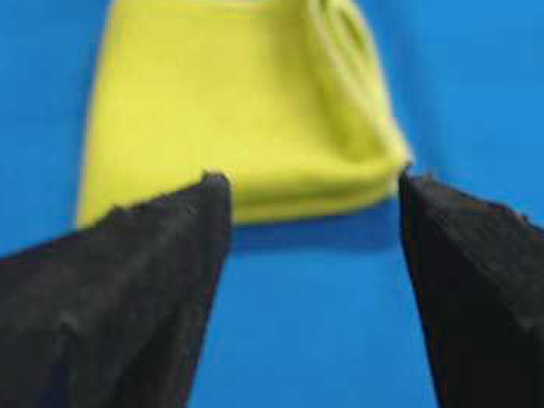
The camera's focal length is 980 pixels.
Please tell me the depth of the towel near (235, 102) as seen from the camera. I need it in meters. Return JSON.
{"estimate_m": 0.438}
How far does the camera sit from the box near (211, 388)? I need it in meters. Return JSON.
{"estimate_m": null}
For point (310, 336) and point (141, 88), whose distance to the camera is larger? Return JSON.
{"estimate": "point (141, 88)"}
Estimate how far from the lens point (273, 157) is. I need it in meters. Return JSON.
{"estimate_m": 0.409}
